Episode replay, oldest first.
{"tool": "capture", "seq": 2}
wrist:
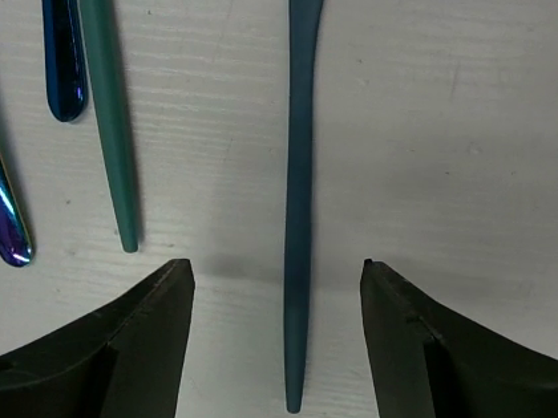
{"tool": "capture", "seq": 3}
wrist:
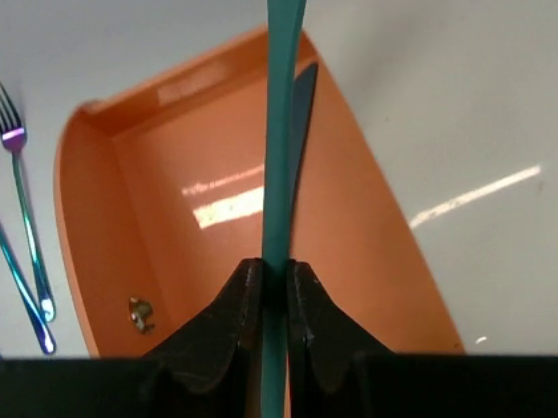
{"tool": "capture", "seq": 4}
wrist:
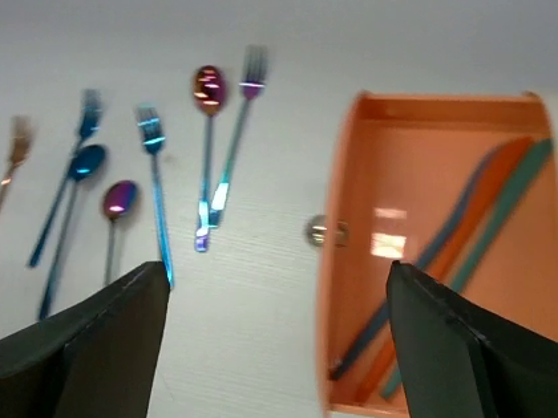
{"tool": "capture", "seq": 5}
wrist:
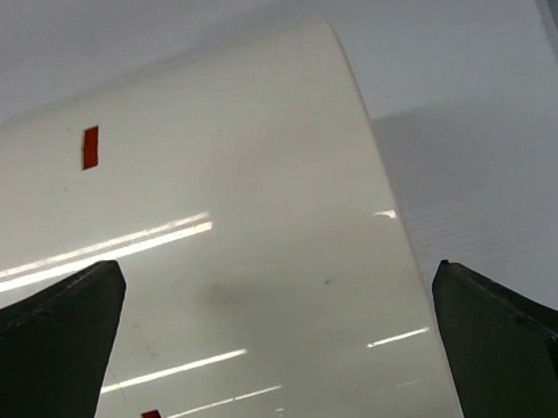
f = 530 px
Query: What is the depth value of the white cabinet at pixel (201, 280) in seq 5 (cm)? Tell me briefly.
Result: The camera is 18.3 cm from the white cabinet at pixel (201, 280) in seq 5.
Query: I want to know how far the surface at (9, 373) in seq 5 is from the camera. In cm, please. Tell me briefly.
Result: It's about 8.9 cm away.
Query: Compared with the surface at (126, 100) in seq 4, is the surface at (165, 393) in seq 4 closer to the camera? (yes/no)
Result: Yes.
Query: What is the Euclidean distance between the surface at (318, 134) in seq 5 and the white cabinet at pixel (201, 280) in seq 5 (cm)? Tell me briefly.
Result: About 6.6 cm.
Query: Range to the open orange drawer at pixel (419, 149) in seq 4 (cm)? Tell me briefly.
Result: I'd estimate 33.6 cm.
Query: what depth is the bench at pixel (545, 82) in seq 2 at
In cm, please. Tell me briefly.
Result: About 14.7 cm.
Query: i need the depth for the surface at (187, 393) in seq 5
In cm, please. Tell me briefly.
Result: The camera is 18.6 cm from the surface at (187, 393) in seq 5.
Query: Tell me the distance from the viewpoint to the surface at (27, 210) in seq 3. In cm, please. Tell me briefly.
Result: 44.3 cm from the camera.
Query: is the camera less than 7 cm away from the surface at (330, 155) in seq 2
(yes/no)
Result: No.
